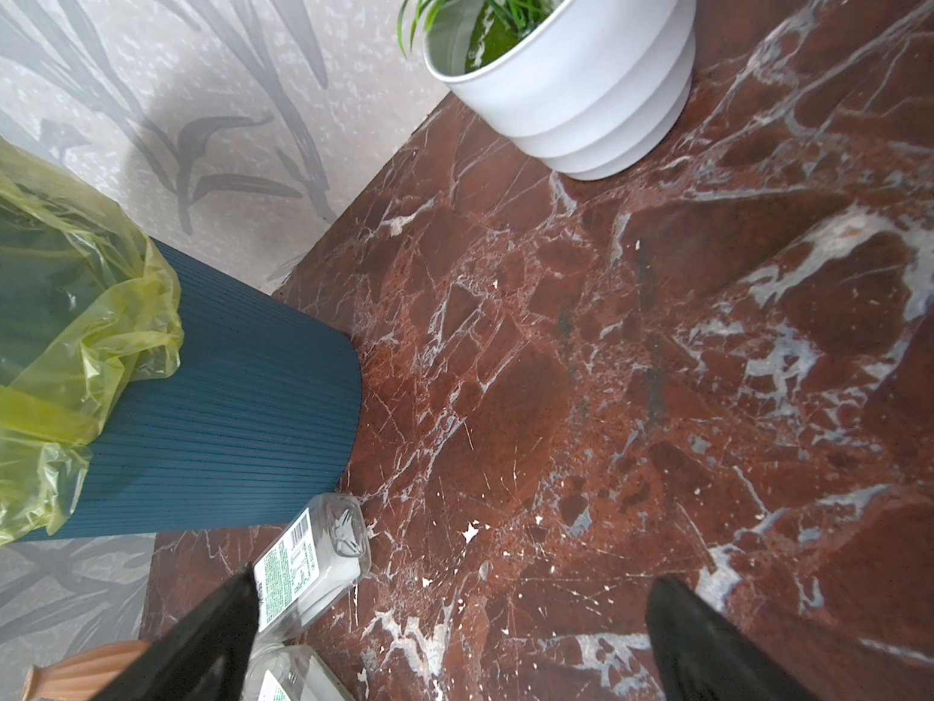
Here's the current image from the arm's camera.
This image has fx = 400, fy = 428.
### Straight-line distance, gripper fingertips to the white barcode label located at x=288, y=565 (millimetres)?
283 millimetres

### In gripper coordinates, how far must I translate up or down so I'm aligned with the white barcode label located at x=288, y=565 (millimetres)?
195 millimetres down

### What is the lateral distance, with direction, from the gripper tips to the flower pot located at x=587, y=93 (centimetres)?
6.9 centimetres to the right

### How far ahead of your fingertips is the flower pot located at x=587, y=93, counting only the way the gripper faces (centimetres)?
16.3 centimetres

